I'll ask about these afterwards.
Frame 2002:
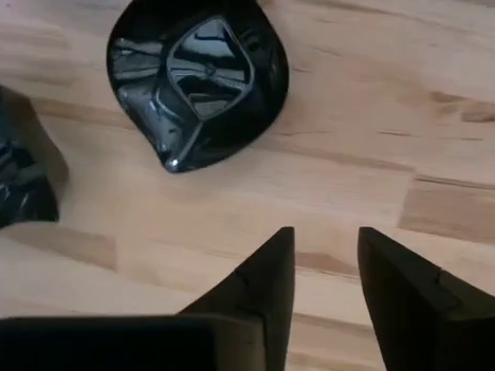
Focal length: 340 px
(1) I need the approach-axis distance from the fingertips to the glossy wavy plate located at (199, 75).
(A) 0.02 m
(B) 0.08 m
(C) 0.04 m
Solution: (B)
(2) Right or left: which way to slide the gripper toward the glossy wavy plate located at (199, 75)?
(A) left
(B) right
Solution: (A)
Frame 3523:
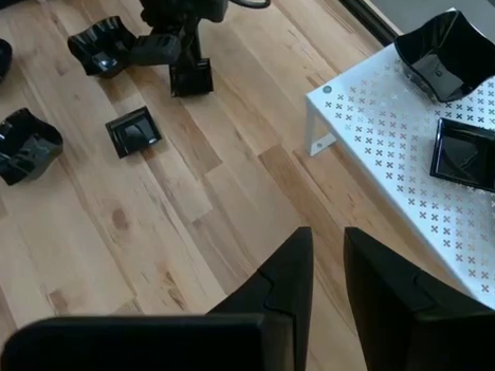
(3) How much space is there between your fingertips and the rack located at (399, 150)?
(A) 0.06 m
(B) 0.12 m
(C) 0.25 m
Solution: (C)
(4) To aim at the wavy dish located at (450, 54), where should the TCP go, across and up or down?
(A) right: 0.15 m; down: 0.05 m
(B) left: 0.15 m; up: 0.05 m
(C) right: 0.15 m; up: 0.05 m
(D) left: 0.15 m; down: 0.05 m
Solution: (C)
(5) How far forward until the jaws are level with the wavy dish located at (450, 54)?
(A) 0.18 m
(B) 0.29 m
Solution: (B)
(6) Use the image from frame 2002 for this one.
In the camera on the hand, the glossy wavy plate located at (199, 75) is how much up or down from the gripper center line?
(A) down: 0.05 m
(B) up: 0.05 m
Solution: (B)
